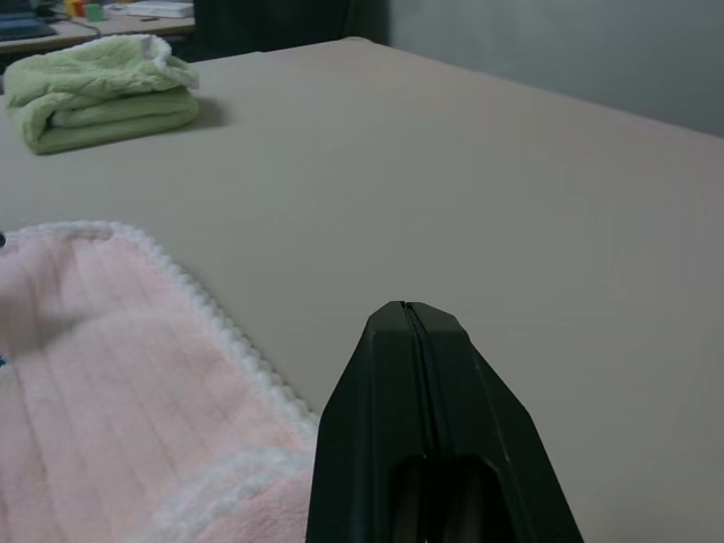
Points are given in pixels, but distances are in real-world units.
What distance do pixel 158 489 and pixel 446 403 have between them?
153 millimetres

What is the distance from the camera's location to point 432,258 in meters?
0.29

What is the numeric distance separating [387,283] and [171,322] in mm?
125

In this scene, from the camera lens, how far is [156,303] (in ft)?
0.84

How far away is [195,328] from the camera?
9.51 inches

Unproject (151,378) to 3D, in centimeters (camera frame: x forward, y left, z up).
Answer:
(21.3, 9.6, -5.2)

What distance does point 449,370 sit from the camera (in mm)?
69

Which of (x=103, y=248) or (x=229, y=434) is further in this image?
(x=103, y=248)

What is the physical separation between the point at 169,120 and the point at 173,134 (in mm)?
15

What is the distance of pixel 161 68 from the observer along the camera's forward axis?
0.47m

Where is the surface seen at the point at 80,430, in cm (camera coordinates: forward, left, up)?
(19.3, 11.8, -7.0)

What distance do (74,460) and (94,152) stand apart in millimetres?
355

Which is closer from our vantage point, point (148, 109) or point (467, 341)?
point (467, 341)

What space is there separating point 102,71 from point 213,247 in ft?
1.02

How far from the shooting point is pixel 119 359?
223 millimetres

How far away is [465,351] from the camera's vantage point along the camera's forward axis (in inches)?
2.90

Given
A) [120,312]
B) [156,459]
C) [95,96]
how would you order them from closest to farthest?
[156,459], [120,312], [95,96]

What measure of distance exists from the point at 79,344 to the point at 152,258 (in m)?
0.07

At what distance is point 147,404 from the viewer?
0.662 ft

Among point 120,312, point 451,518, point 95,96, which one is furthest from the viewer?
point 95,96

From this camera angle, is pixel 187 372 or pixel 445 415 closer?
pixel 445 415

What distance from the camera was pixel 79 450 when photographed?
0.18 m

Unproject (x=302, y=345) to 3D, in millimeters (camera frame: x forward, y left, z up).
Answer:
(232, 26, -40)
